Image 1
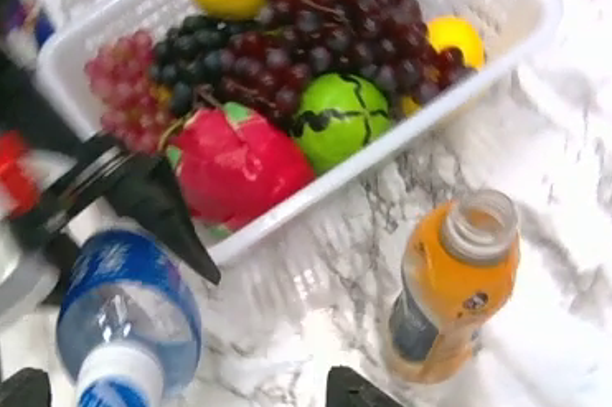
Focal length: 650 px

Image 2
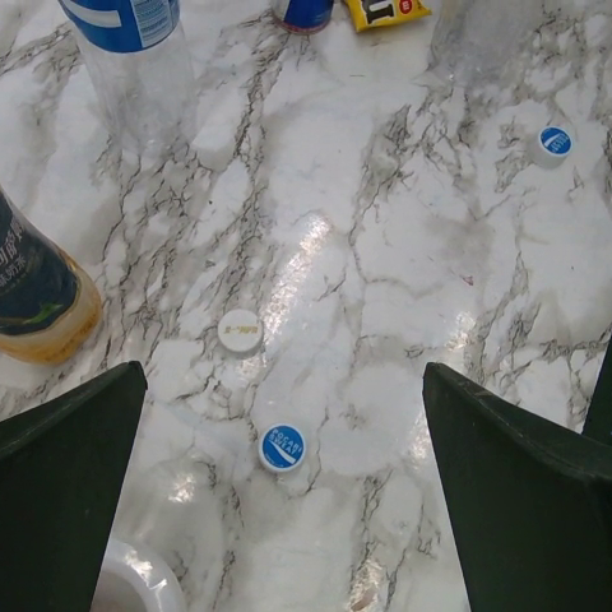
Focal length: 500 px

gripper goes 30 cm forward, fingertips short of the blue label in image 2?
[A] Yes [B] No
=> B
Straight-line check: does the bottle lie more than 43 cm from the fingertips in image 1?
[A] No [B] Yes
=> A
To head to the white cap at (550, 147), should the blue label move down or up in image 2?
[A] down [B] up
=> A
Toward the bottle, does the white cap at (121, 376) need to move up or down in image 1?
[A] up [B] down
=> A
